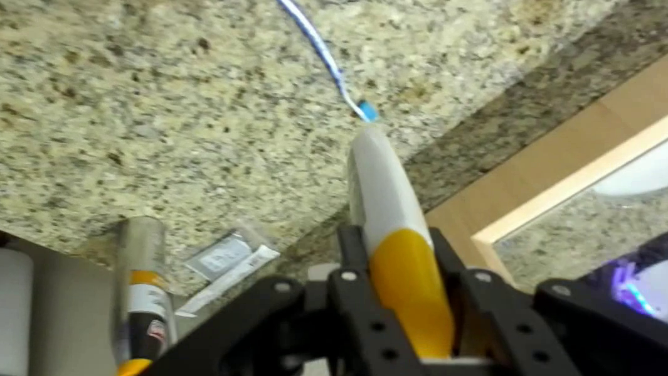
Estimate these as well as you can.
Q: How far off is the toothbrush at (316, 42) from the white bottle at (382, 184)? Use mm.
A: 286 millimeters.
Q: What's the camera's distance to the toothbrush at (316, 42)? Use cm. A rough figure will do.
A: 42 centimeters.
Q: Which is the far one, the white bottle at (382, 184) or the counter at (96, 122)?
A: The counter.
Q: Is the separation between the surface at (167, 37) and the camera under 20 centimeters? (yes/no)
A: No.
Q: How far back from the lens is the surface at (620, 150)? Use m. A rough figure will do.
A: 0.43 meters.
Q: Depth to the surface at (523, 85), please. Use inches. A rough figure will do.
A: 20 inches.
